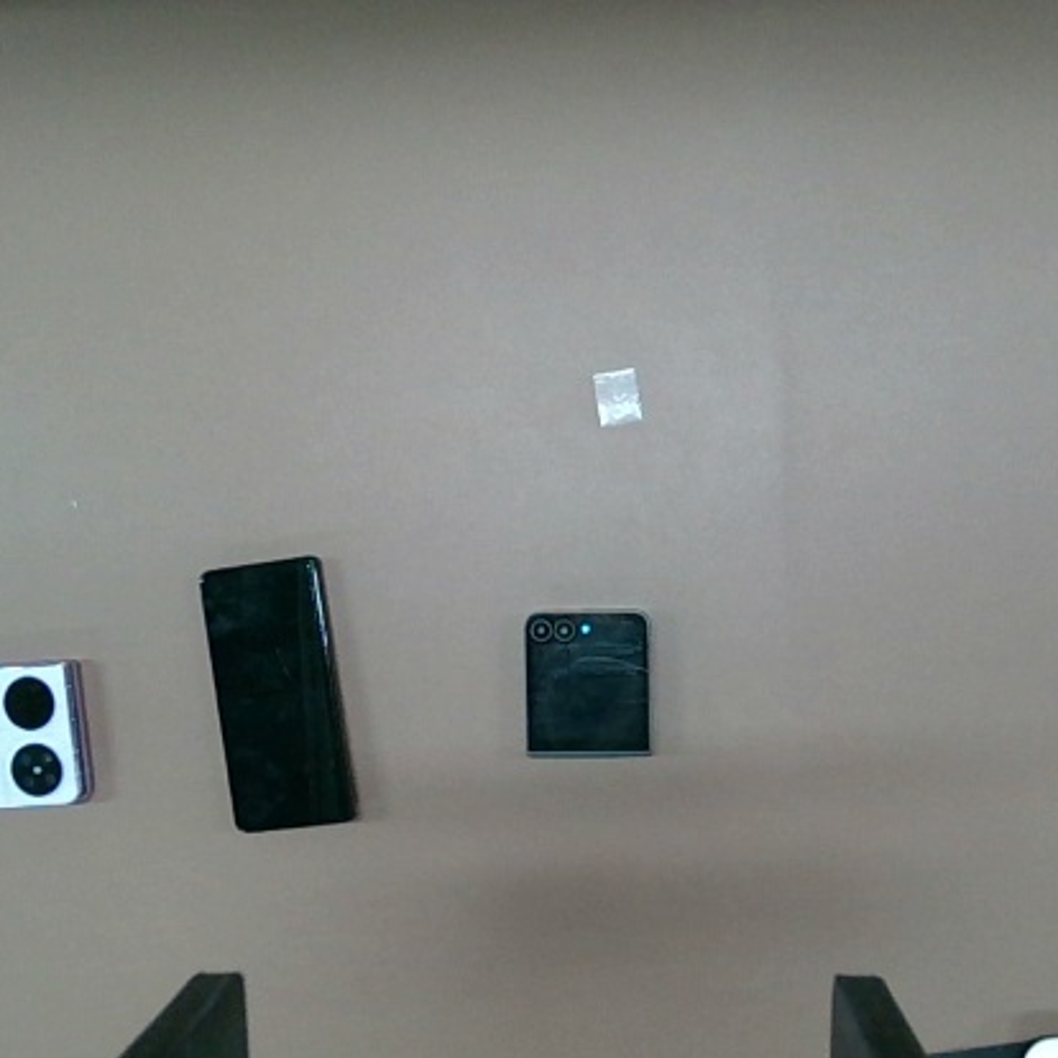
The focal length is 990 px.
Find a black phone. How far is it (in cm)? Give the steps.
Position in the image: (589, 681)
Opposite edges: (585, 614), (589, 755)
Size in pixels = √((589 − 585)² + (755 − 614)²) = 141 px
Physical size ≈ 8.1 cm
Depth = focal length × physical size ÷ size in pixels = 990 × 8.1 ÷ 141 = 56.9 cm
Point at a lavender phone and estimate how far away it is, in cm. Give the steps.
Position in the image: (16, 739)
Opposite edges: (13, 667), (22, 805)
Size in pixels = √((22 − 13)² + (805 − 667)²) = 138 px
Physical size ≈ 8.2 cm
Depth = focal length × physical size ÷ size in pixels = 990 × 8.2 ÷ 138 = 58.8 cm
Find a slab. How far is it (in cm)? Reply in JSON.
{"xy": [279, 691], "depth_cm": 57.7}
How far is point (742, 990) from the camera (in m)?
0.581
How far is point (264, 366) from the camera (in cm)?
57.0
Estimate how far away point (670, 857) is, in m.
0.578
